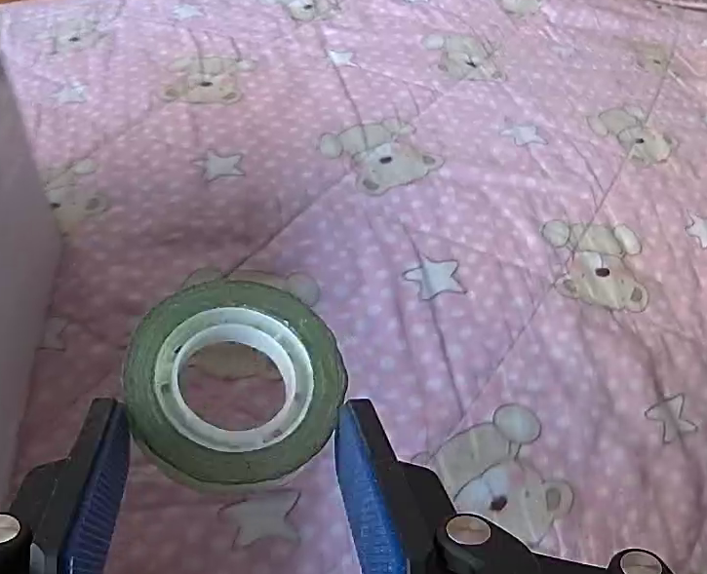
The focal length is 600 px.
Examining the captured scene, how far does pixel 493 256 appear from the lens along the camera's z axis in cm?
28.6

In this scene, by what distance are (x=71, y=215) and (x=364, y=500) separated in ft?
0.800

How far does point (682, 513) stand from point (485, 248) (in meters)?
0.155

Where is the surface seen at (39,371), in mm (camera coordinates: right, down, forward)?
(-130, 37, 226)

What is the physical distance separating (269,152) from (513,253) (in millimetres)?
140

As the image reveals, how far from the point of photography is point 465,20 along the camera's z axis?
0.432 meters

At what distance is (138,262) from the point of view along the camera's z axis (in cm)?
26.6

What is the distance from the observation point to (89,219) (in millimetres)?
280

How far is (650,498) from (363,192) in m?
0.200

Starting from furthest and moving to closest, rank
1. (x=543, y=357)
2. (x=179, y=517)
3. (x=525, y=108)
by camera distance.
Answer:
(x=525, y=108) > (x=543, y=357) > (x=179, y=517)

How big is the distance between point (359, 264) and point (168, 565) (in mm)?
153

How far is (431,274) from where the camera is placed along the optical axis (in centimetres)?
27.5

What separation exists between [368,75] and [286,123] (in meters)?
0.074

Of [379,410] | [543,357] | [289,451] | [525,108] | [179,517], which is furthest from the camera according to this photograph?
[525,108]

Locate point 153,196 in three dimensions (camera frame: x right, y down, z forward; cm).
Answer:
(-10.1, -4.6, 29.2)

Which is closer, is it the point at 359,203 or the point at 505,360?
the point at 505,360

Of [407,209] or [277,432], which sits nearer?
[277,432]

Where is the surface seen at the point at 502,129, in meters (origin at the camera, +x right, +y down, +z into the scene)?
(0.093, -0.093, 0.348)

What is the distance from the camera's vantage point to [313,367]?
0.417 feet

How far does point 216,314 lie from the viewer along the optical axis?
0.129 metres

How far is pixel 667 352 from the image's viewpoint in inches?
10.15

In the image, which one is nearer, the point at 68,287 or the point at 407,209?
the point at 68,287

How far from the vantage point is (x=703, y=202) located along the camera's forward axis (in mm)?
327
